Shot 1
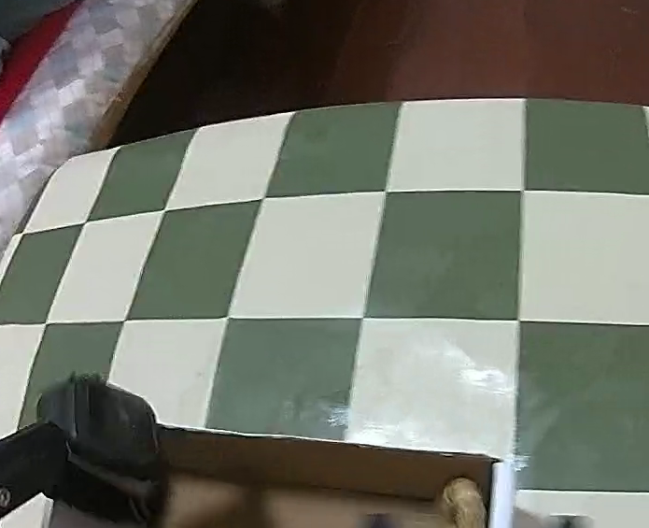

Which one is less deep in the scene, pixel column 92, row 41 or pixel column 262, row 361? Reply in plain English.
Pixel column 262, row 361 is closer.
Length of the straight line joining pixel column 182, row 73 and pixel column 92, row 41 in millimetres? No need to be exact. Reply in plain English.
Somewhere around 775 millimetres.
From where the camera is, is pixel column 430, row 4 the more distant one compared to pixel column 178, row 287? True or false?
true
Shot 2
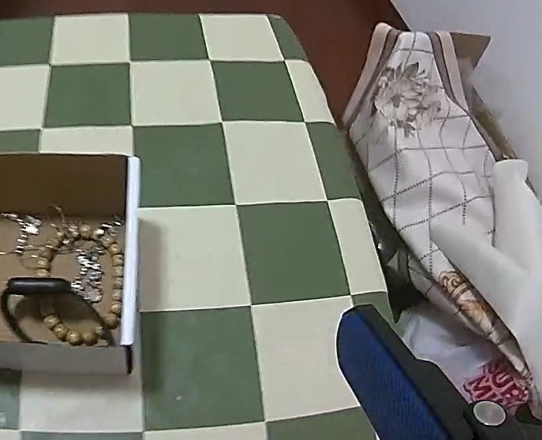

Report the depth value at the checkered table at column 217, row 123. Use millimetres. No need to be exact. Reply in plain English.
Roughly 408 millimetres from the viewpoint.
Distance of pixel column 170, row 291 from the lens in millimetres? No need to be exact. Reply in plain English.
324 millimetres from the camera.
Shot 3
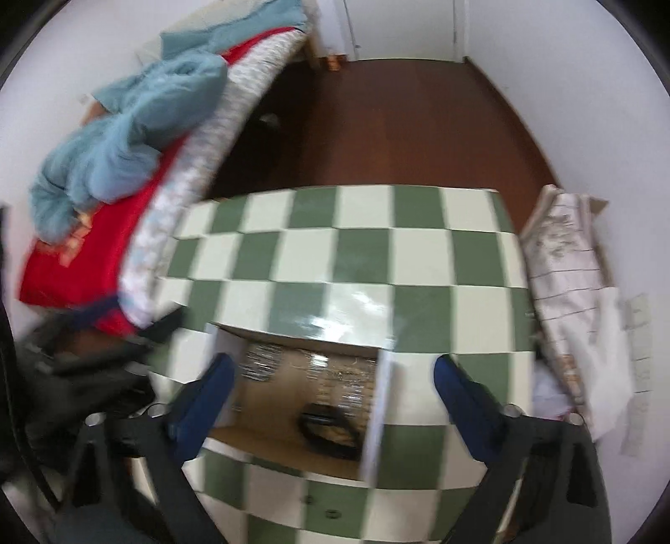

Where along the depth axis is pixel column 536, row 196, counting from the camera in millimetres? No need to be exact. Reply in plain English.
Looks like 792 millimetres.
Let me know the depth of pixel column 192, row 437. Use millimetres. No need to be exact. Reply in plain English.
About 67 millimetres.
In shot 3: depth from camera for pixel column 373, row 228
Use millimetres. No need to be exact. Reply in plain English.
Looks like 337 millimetres.
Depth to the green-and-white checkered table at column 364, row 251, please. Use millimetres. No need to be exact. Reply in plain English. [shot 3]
Depth: 326 millimetres.
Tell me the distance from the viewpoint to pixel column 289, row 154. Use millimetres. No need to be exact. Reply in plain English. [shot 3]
Looks like 1107 millimetres.
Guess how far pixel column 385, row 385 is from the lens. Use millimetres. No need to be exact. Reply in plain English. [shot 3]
It's roughly 197 millimetres from the lens.
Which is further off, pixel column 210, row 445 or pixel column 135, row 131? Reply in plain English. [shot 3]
Pixel column 135, row 131 is more distant.
